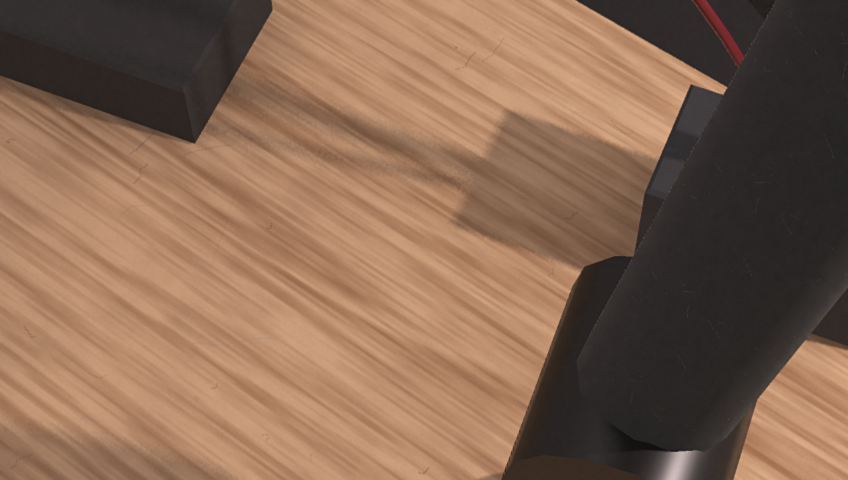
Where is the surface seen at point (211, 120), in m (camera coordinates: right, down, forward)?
(-0.110, -0.062, 0.956)

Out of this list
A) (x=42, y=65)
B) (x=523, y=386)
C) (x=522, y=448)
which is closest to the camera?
(x=522, y=448)

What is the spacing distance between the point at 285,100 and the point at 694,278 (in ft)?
1.512

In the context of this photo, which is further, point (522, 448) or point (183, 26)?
point (183, 26)

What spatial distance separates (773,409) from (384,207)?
216 millimetres

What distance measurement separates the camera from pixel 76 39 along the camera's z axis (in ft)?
3.031

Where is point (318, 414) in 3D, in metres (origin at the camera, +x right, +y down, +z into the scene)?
(-0.050, 0.082, 0.867)

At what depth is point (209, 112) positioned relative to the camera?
950 mm

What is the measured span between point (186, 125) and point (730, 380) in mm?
432

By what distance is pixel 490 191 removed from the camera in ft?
3.055

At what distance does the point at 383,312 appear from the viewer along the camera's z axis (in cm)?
89.5

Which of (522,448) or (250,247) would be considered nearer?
(522,448)

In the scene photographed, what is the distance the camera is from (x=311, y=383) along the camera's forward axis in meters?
0.876

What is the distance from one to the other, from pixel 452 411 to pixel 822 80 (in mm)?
450

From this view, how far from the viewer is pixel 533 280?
35.58 inches

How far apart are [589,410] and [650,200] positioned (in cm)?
23.1

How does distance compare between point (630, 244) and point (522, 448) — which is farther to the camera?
point (630, 244)

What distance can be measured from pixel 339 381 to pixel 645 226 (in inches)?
6.39

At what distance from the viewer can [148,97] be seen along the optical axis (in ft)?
3.037

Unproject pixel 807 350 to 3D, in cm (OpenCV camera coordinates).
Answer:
(18.4, 5.3, 88.2)

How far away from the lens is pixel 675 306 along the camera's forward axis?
1.808 ft

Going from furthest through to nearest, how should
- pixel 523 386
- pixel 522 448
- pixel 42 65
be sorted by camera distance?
pixel 42 65 > pixel 523 386 > pixel 522 448

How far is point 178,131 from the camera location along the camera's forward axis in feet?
3.090
